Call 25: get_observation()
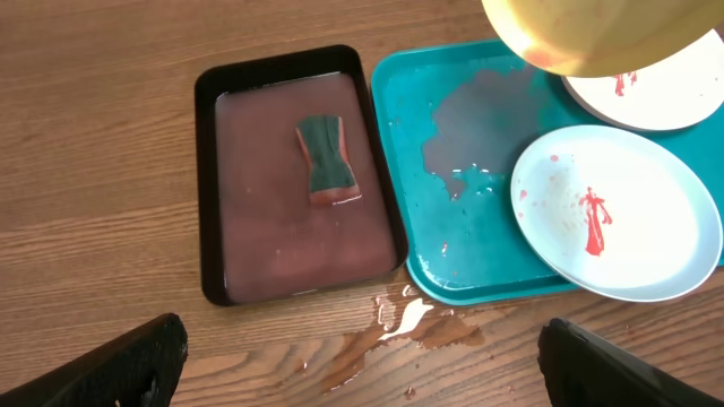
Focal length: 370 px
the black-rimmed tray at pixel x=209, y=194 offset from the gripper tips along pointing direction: 10.8 inches
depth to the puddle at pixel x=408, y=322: 13.4 inches
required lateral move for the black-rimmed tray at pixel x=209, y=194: left
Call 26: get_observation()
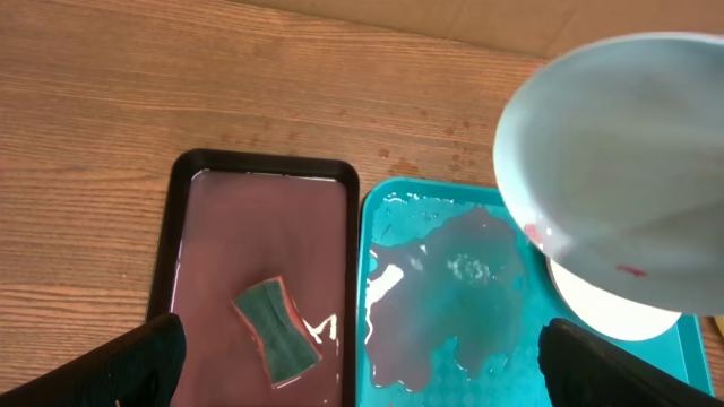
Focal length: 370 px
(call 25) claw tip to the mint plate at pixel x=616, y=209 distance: 14.5 inches
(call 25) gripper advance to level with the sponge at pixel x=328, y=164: 11.1 inches
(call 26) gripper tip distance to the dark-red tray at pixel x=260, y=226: 12.3 inches
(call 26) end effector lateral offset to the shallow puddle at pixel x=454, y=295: 4.0 inches to the right
